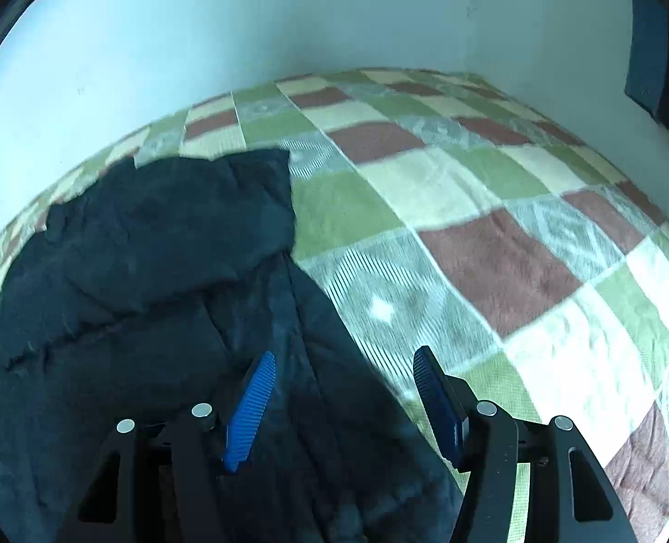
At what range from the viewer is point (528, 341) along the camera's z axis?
0.131 metres

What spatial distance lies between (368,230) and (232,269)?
0.333 feet

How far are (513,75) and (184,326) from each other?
0.875 metres

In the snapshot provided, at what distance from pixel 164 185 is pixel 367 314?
0.241 metres

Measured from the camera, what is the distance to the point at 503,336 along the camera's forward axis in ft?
0.449

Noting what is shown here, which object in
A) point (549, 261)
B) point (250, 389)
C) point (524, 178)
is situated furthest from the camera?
point (524, 178)

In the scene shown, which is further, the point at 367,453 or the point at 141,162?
the point at 141,162

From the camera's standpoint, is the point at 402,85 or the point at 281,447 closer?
the point at 281,447

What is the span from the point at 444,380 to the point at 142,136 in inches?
26.21

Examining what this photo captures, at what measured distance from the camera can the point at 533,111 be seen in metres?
0.435

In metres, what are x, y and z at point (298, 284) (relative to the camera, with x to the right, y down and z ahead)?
(-0.020, 0.007, 0.156)

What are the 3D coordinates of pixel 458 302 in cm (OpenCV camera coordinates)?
(7.5, 1.8, 15.8)

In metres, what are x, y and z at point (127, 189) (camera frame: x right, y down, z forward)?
(-0.249, -0.101, 0.260)

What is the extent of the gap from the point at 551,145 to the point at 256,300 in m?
0.478

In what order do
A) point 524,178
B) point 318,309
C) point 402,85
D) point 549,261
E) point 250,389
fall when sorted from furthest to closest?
point 402,85 → point 524,178 → point 549,261 → point 318,309 → point 250,389

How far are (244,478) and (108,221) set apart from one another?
0.944 ft

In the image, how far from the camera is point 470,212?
21.2 cm

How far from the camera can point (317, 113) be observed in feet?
1.236

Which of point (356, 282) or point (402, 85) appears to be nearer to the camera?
point (356, 282)

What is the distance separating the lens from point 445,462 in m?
0.100

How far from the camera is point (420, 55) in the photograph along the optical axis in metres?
0.596

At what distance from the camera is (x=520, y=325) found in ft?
0.455

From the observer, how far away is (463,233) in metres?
0.197
